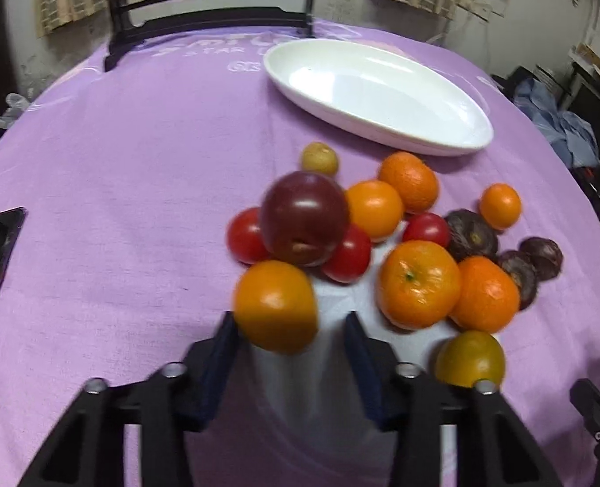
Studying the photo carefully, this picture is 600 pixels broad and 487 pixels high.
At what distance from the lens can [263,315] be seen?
99 millimetres

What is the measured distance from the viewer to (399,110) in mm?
255

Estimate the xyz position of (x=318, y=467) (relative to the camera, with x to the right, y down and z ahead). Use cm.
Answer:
(1.0, 9.9, 9.0)

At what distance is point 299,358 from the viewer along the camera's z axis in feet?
0.392

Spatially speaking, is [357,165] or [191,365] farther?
[357,165]

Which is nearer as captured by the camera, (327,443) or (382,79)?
(327,443)

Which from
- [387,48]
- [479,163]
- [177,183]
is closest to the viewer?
[177,183]

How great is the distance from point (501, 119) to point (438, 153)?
0.869 ft

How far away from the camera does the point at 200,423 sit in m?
0.059

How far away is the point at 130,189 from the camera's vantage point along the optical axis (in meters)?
0.162

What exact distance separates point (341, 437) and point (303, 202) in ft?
0.342

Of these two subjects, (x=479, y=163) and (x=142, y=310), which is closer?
(x=142, y=310)

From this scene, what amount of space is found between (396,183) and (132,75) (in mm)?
363

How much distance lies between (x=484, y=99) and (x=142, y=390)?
53.6 cm

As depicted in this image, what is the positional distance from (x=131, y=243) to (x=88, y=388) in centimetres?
10.3

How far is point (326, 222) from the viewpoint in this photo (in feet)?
0.344

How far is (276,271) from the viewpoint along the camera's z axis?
0.353ft

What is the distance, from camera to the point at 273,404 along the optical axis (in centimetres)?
10.6

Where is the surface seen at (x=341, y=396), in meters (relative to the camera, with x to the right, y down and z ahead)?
(0.020, 0.071, 0.111)

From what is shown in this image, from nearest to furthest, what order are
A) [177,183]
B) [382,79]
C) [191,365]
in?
[191,365] < [177,183] < [382,79]

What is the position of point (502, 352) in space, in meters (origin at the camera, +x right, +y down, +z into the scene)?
(0.100, 0.052, 0.098)

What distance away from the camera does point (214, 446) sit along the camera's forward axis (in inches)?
3.60

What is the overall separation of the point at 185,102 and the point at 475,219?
0.269 meters
